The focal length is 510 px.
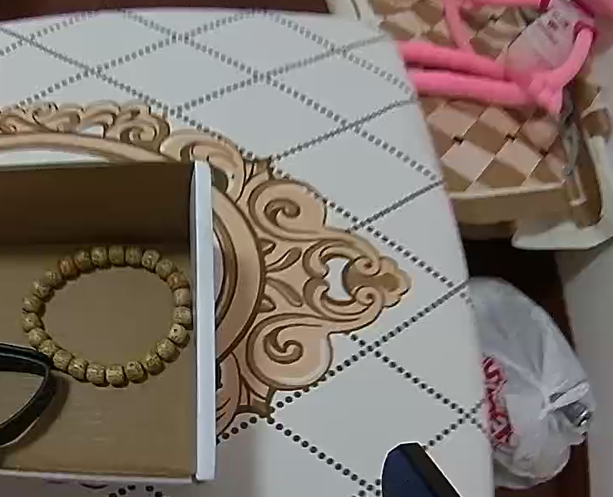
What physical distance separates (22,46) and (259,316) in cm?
24.8

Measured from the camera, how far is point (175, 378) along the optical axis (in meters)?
0.23

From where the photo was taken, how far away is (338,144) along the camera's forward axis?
30.5 centimetres

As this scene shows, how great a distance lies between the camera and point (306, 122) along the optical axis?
0.31 meters

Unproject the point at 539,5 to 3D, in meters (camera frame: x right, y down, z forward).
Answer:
(0.358, -0.354, 0.635)

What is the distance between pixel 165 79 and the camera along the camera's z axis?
302mm

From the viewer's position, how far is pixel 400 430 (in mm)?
240

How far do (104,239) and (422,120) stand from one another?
0.708 ft

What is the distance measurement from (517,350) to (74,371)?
561 mm

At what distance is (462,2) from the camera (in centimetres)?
71.7

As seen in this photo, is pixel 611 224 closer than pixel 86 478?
No

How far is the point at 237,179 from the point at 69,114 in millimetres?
111

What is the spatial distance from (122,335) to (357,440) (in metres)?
0.12

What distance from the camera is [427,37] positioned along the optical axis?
70.9cm

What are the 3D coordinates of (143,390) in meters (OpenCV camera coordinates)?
(-0.073, 0.065, 0.220)

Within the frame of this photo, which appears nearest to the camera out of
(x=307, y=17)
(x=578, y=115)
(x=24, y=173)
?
(x=24, y=173)

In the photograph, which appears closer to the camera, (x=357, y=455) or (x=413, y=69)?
(x=357, y=455)

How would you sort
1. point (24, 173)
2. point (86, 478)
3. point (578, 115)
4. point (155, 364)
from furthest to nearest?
point (578, 115) > point (155, 364) > point (24, 173) > point (86, 478)

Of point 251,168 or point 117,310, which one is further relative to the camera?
point 251,168

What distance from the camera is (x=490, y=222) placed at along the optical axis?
0.61 m

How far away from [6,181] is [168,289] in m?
0.09

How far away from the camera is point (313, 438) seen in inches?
9.06

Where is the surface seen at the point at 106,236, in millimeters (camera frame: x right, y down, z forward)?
(-97, -7, 237)
